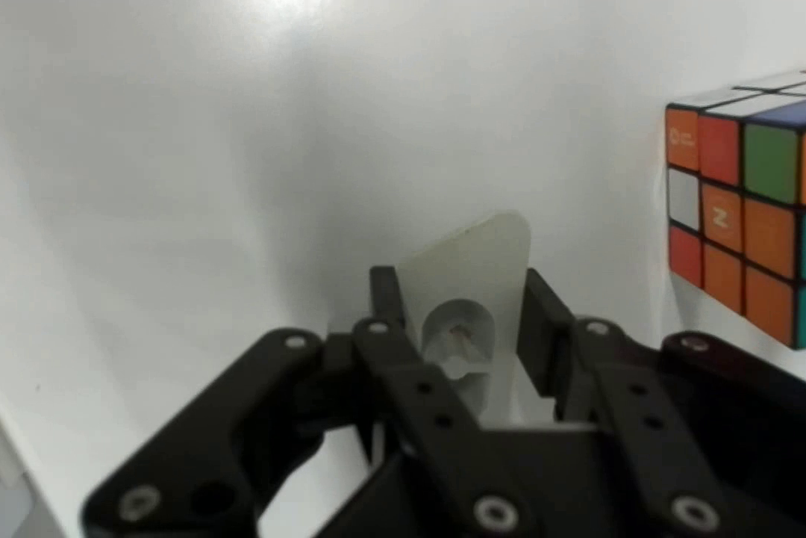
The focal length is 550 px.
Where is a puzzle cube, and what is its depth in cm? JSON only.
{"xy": [748, 131], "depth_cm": 13.2}
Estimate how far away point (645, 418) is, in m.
0.09
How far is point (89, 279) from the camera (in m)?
0.20
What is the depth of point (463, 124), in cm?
17.2
